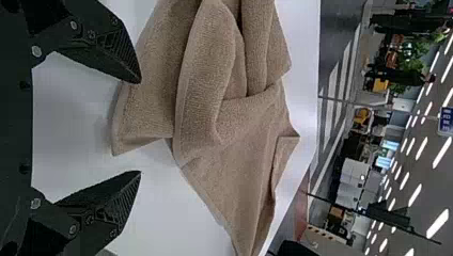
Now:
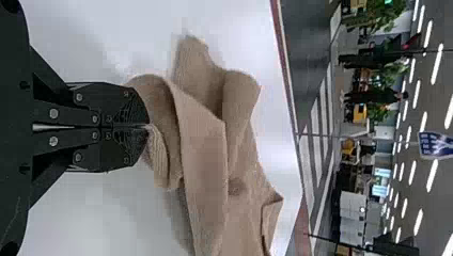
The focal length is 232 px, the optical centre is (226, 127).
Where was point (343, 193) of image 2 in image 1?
[347, 160]
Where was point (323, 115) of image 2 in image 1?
[342, 80]
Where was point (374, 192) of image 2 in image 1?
[377, 163]
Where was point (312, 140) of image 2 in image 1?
[326, 103]
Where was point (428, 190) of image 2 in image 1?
[434, 167]
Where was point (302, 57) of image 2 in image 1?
[332, 13]
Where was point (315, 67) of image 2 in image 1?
[342, 29]
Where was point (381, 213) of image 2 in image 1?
[381, 183]
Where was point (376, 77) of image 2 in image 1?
[408, 45]
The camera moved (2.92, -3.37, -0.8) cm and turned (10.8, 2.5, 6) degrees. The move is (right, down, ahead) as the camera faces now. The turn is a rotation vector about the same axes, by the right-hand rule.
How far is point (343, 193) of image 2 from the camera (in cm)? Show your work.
Same point in image 1: (347, 160)
Lens distortion: small
With the camera's turn undone = (347, 160) rotated by (-10.8, -2.5, -6) degrees = (344, 192)
Disparity in x = 344 - 343 = 1 px, too small to triangulate
Estimated depth ≈ 746.7 cm
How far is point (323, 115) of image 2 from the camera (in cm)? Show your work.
Same point in image 1: (342, 80)
Lens distortion: small
With the camera's turn undone = (342, 80) rotated by (-10.8, -2.5, -6) degrees = (324, 114)
Disparity in x = 324 - 323 = 1 px, too small to triangulate
Estimated depth ≈ 554.9 cm
